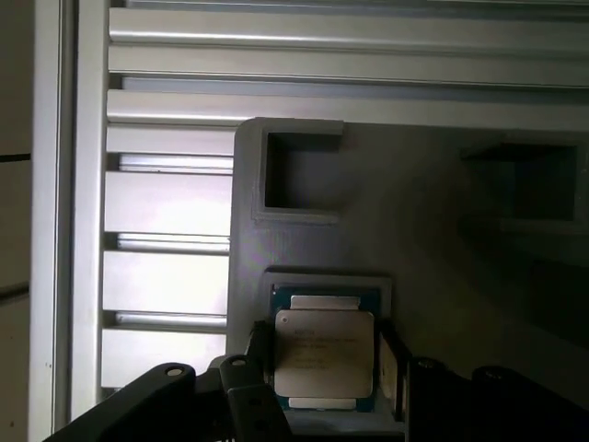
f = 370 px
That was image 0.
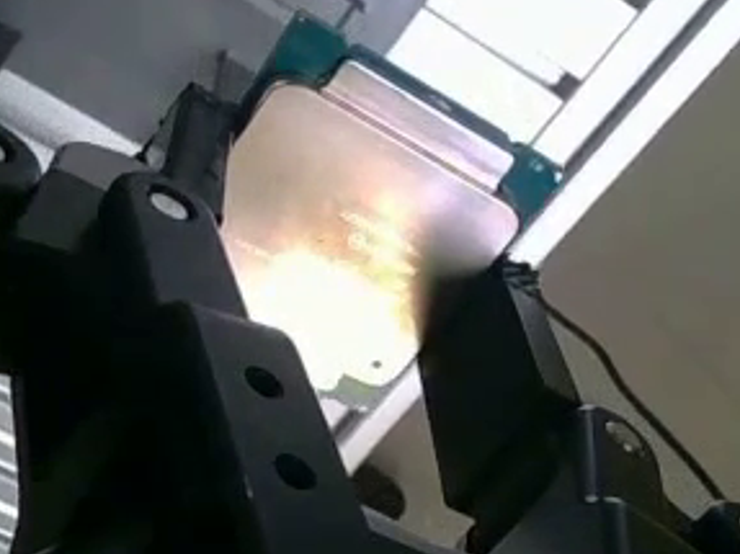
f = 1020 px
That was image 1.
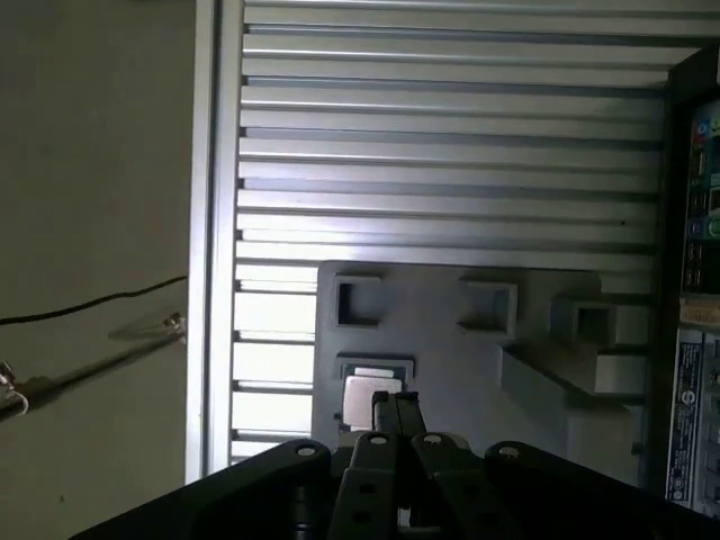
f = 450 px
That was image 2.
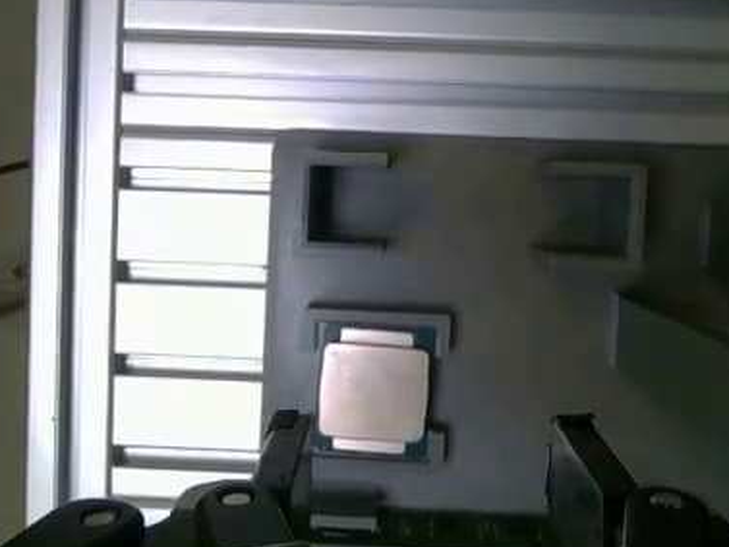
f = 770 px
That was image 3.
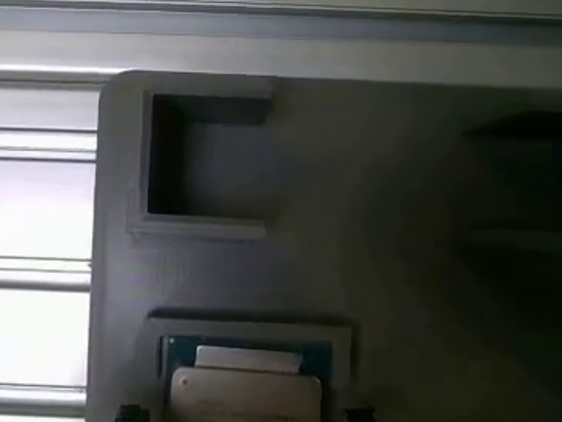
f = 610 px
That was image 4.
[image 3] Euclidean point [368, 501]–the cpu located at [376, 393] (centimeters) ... 4.7
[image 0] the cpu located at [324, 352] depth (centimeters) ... 15.4
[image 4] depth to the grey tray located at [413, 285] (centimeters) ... 18.5
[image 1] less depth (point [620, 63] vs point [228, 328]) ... point [228, 328]
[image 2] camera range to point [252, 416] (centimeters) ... 35.1
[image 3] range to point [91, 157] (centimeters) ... 31.8
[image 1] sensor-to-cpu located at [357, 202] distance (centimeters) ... 14.1
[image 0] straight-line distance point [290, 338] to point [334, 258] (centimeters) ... 4.2
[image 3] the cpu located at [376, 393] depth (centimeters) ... 30.3
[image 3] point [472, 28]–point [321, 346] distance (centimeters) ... 14.3
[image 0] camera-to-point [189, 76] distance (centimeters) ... 17.8
